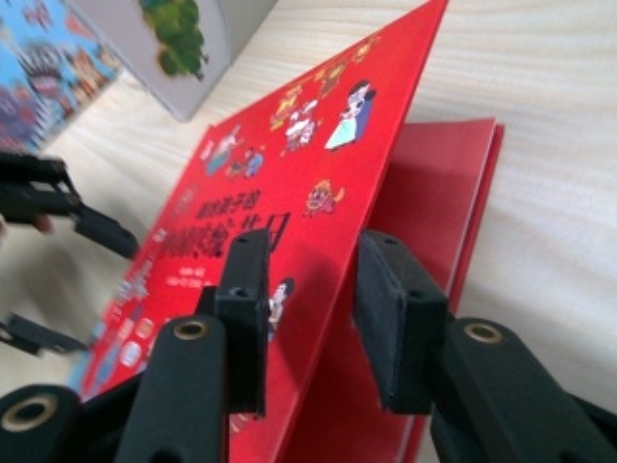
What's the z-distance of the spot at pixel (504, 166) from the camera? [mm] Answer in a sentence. From the lens, the spot at pixel (504, 166) is about 178 millimeters away.
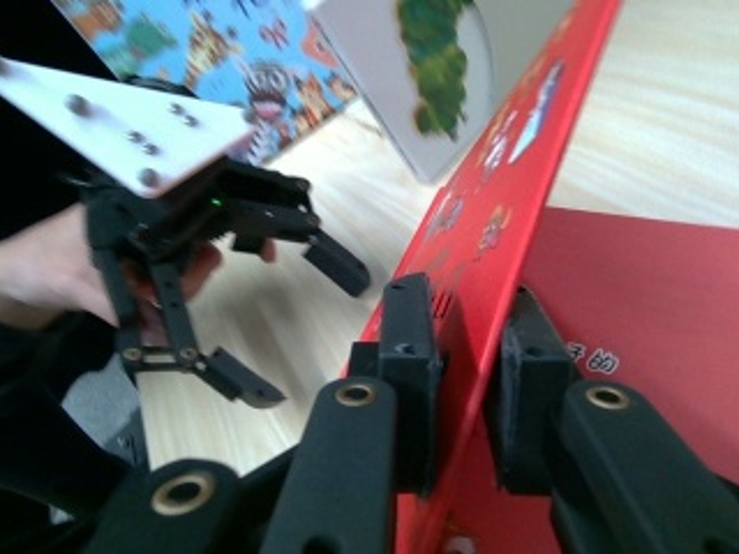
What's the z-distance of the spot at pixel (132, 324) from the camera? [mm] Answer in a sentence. From the lens, the spot at pixel (132, 324) is about 226 millimeters away.
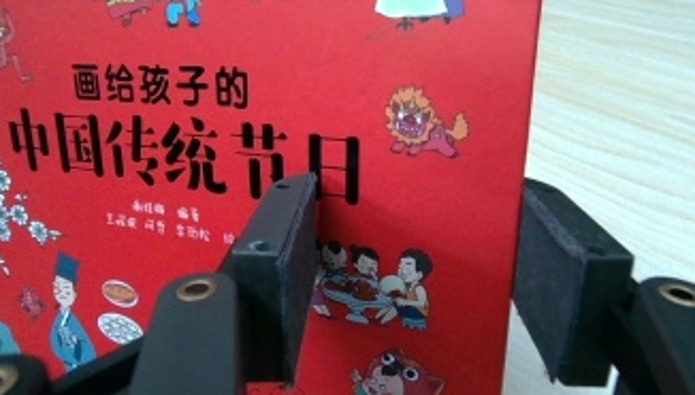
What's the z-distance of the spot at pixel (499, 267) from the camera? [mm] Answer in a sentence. From the lens, the spot at pixel (499, 267) is about 90 millimeters away.
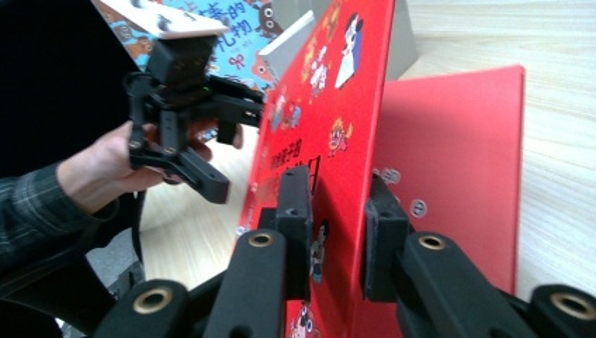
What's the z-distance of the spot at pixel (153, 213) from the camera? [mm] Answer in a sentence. From the lens, the spot at pixel (153, 213) is about 430 millimeters away.
